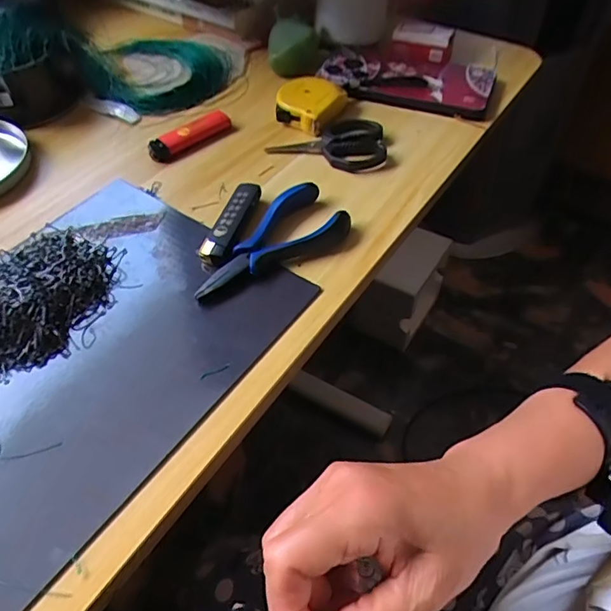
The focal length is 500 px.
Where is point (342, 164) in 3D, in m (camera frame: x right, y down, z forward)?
(0.030, -0.114, 0.407)

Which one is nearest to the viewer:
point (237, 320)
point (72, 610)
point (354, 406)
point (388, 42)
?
point (72, 610)

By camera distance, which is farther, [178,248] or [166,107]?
[166,107]

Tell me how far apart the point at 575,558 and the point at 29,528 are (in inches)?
15.15

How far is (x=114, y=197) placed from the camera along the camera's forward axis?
0.392 metres

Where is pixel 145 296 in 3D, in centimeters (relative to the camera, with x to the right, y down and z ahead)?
(-10.5, -0.6, 32.9)

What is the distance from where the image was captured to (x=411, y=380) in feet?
4.148

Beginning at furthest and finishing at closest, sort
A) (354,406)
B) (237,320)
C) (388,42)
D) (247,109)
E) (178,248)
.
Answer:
(354,406) > (388,42) > (247,109) > (178,248) > (237,320)

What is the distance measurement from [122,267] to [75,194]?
0.102 meters

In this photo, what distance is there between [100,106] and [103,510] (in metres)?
0.374

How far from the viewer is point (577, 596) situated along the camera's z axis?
34.5cm

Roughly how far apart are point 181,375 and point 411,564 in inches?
6.14

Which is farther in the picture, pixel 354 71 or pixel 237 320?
pixel 354 71

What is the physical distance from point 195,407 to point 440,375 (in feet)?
3.522

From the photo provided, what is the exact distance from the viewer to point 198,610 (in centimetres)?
49.3

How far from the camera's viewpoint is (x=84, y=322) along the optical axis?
316mm

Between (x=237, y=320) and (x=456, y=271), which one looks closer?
(x=237, y=320)

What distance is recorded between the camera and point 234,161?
16.46 inches

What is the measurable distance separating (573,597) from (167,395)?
0.310 metres

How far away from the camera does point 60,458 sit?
0.261 metres

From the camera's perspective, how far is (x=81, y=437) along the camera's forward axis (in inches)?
10.53

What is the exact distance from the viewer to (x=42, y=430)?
0.890 feet

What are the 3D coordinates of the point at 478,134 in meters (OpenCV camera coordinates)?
(0.155, -0.154, 0.450)
